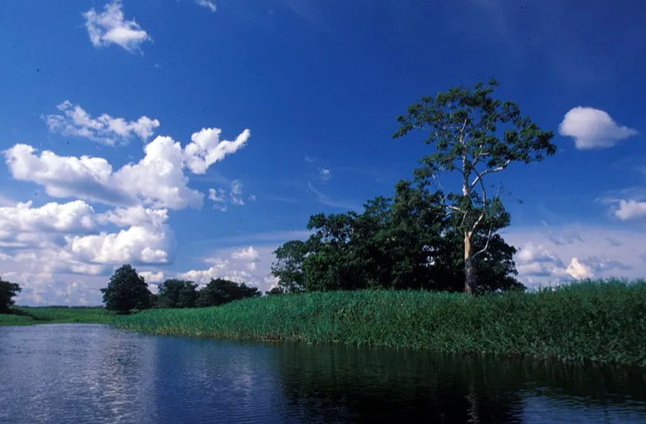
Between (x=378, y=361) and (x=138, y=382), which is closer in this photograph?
(x=138, y=382)

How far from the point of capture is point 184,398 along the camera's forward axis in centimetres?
1390

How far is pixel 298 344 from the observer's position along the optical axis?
1145 inches

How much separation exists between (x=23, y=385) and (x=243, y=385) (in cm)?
738

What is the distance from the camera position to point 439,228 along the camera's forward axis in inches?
1628

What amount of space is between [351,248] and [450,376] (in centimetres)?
2561

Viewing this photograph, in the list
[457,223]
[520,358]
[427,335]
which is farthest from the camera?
[457,223]

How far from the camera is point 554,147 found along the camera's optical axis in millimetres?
35365

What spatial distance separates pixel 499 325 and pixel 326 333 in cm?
1083

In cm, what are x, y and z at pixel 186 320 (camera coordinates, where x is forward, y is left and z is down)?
(4046, 1150, 915)

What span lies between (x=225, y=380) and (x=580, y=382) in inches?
455

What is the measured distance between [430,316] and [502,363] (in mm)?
5934

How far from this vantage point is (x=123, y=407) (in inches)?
506

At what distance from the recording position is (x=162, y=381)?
16908 mm

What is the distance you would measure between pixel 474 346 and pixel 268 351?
10625 millimetres

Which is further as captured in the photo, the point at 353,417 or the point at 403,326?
the point at 403,326

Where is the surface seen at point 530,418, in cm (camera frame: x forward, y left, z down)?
(1115, -478, 476)

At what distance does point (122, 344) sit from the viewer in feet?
109

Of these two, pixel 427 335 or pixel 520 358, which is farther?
pixel 427 335

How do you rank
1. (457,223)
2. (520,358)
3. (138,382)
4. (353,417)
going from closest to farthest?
1. (353,417)
2. (138,382)
3. (520,358)
4. (457,223)

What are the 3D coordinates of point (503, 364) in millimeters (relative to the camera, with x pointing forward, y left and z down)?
(19327, -7248, 6129)

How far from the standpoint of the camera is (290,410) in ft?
40.3

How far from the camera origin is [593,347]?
18.6 m
